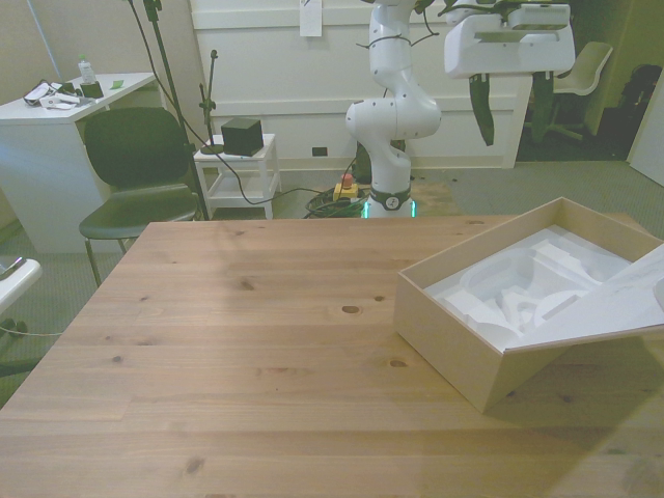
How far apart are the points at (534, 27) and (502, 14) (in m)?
0.06
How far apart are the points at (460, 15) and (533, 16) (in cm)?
10.9
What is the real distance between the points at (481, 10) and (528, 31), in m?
0.09
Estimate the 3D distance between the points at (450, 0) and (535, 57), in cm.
17.6
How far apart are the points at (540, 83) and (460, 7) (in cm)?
16.4
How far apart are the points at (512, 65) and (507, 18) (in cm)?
6.4
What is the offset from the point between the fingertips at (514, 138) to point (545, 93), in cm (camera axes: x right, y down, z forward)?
4.2, -6.4, -0.9
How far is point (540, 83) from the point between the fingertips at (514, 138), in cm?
8.6
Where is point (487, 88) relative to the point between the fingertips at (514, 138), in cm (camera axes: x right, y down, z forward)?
-5.3, -6.3, -3.1
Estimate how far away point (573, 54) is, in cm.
60.2
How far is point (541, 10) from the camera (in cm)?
57.2
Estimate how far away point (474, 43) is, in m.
0.57
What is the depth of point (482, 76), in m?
0.58
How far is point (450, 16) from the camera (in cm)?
58.6
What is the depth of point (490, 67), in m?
0.57
